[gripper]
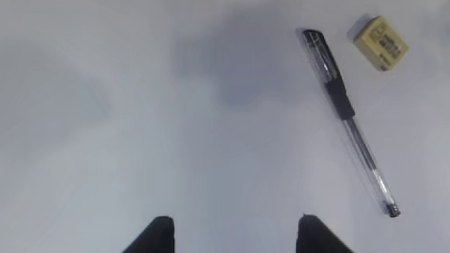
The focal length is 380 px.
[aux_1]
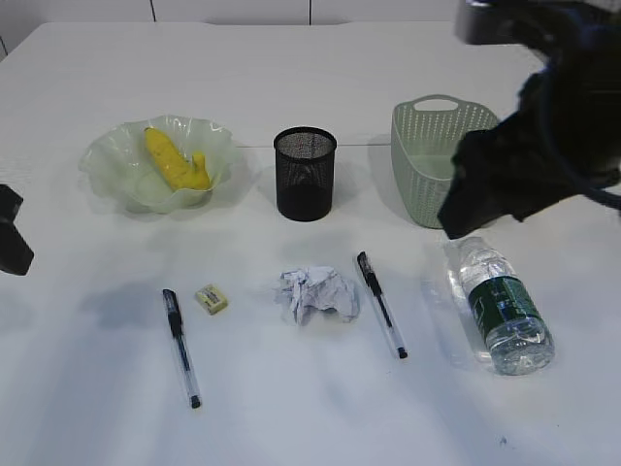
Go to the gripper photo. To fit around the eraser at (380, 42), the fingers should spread 3.5 centimetres.
